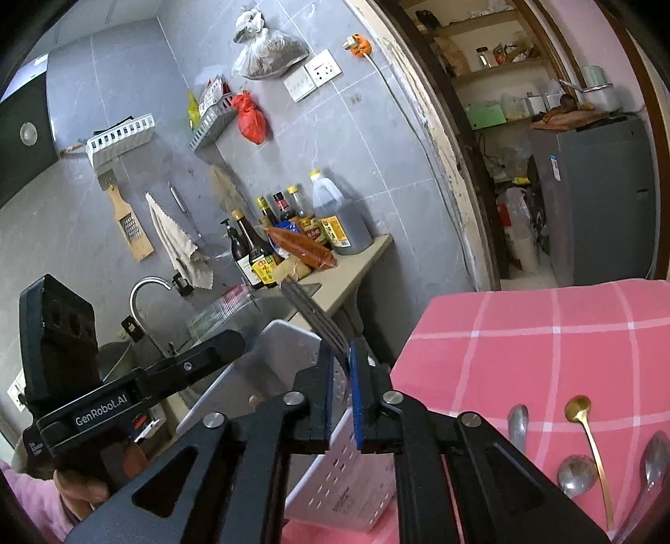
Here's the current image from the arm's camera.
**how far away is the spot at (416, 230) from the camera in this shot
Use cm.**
66.7 centimetres

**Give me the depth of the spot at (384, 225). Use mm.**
712 millimetres

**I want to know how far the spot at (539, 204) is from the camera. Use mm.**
1104 millimetres

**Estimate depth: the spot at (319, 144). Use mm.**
658 millimetres

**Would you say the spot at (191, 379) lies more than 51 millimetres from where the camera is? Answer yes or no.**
yes

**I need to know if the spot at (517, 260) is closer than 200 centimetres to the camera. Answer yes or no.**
yes

